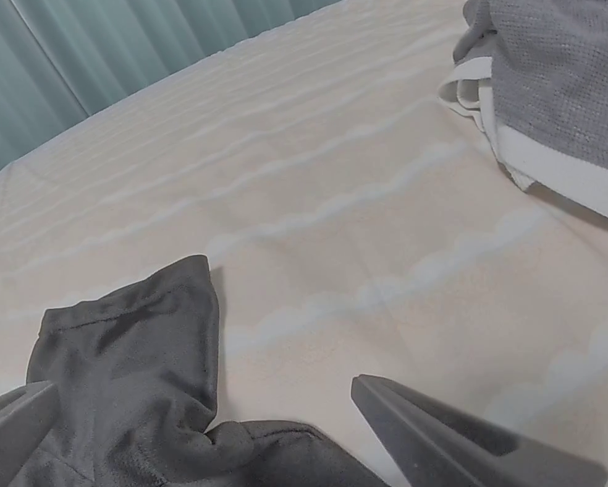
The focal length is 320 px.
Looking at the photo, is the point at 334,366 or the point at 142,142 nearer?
the point at 334,366

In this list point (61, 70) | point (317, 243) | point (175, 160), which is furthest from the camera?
point (61, 70)

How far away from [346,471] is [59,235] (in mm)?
378

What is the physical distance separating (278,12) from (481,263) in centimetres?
129.2

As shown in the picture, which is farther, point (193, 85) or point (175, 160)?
point (193, 85)

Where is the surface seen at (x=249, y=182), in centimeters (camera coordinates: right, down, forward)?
(-4.5, -5.2, 27.1)

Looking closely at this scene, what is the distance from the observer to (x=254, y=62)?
23.11 inches

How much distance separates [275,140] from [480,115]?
182 millimetres

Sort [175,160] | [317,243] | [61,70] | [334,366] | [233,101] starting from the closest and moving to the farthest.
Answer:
[334,366] < [317,243] < [175,160] < [233,101] < [61,70]

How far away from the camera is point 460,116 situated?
0.843ft

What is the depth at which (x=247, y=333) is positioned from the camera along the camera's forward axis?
0.167 meters

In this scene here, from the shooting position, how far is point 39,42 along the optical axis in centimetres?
84.5

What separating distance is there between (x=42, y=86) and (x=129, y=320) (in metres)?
1.437

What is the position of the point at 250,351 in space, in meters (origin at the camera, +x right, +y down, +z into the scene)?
(-0.025, 0.055, 0.158)

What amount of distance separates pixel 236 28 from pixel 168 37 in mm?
267

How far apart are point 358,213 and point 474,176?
80mm

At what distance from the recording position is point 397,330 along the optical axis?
0.498 feet

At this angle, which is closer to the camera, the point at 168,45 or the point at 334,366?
the point at 334,366

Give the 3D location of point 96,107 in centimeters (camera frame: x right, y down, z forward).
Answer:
(-84.6, -58.3, 108.6)

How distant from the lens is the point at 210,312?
0.173 meters

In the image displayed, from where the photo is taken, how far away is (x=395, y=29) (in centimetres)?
47.8

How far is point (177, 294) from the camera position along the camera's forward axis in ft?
0.612

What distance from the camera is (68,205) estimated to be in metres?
0.363
